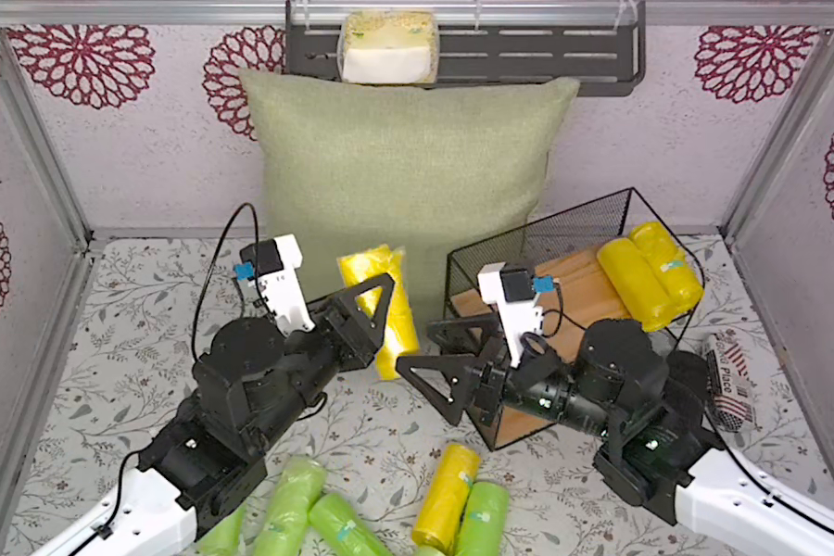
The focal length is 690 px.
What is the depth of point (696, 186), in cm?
121.7
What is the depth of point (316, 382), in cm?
61.5
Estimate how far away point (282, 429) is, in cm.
59.2
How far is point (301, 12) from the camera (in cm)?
93.3
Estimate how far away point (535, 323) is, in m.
0.629
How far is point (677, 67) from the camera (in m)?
1.041
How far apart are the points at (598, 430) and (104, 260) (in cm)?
91.4
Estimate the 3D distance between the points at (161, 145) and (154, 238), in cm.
19.5
